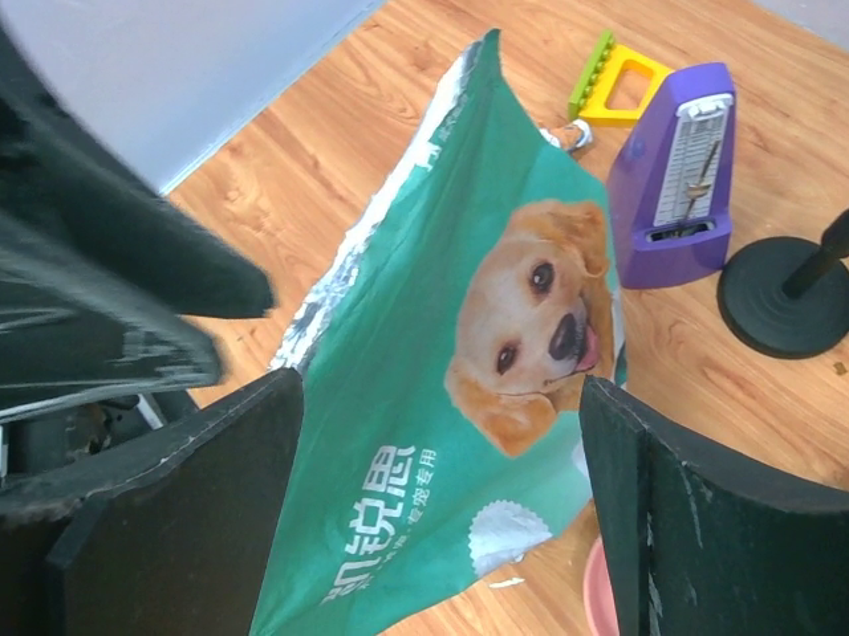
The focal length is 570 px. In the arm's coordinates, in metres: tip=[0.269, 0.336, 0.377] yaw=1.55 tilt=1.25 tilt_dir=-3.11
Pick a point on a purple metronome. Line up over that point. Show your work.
Purple metronome: at (671, 171)
Spot straight below the gripper: (483, 435)
Gap right in the image ≈ 0.119 m
Gap up in the image ≈ 0.203 m
Image right, in the arm's axes = (cos(yaw), sin(yaw)) = (cos(1.55), sin(1.55)) = (0.021, 1.000)
Image up, in the arm's axes = (-sin(yaw), cos(yaw)) = (-1.000, 0.021)
Move = gap right × image right + gap up × image up = 0.119 × (0.021, 1.000) + 0.203 × (-1.000, 0.021) = (-0.201, 0.123) m
Target = tip + move = (0.269, 0.336) + (-0.201, 0.123) = (0.068, 0.459) m
Length of the move = √((-0.201)² + 0.123²) = 0.236 m
Already lined up (within 0.02 m)? 0.236 ≥ 0.02, so no
